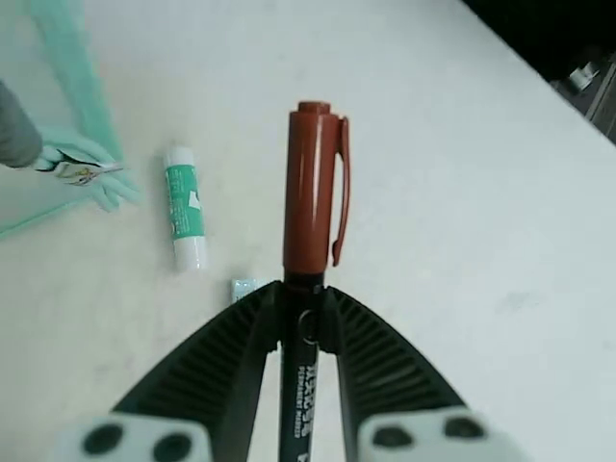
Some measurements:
Operator: Estimate depth: the green-and-white glue stick at (x=185, y=204). Give it in centimeters. Number only.
Robot: 28.1
Operator: need width of the green-and-white glue stick at (x=185, y=204)
Give it in centimeters. Number only.
Robot: 1.9
Operator: What distance is the brown pen at (x=318, y=132) from the camera at? Give it in centimeters. Number only.
Robot: 11.8
Operator: The green-and-white glue stick at (x=185, y=204): how long? Give it in centimeters. Number only.
Robot: 8.3
